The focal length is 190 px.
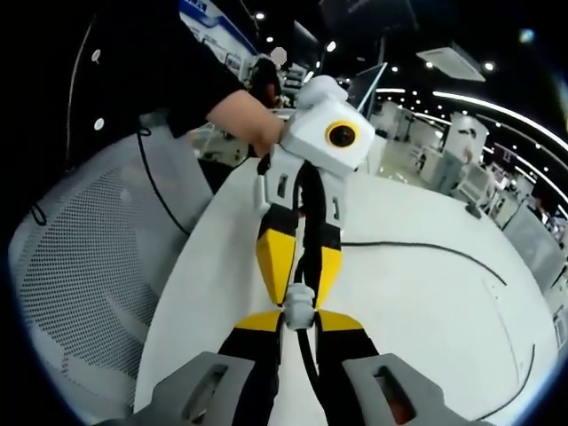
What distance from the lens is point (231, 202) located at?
34.4cm

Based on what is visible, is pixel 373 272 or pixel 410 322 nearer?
pixel 410 322

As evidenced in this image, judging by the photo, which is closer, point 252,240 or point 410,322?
point 410,322

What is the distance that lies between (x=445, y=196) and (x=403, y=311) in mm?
698

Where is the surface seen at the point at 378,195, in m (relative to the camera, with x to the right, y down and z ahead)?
(0.236, -0.065, 0.465)

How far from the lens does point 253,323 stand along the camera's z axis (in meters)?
0.085

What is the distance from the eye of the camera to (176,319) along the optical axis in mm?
152

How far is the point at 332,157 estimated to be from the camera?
164 mm

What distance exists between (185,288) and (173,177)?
0.573 feet

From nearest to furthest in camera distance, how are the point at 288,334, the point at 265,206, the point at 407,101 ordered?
1. the point at 265,206
2. the point at 288,334
3. the point at 407,101

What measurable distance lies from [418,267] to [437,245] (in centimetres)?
12.2

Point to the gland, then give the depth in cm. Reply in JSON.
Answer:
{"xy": [301, 306], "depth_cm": 10.9}

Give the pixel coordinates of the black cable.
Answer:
(306, 356)

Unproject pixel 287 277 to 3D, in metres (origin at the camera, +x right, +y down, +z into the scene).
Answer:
(-0.002, 0.037, 0.119)

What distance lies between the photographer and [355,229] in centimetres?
32.6

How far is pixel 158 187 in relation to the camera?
22.0 cm

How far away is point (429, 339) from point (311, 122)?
0.282m

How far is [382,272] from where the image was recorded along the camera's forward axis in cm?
24.6

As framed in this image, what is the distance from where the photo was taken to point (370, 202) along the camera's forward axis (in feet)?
1.378
